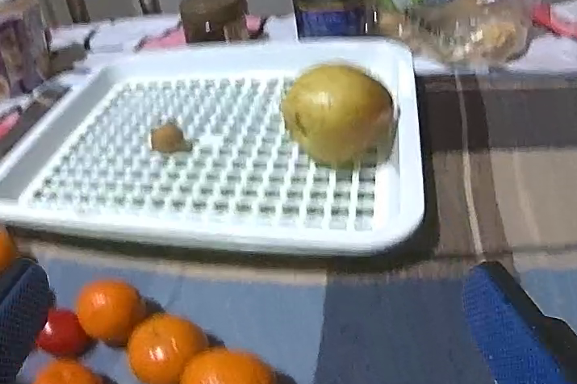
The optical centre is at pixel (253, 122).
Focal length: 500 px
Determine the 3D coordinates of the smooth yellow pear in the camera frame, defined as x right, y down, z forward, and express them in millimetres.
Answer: [53, -6, 302]
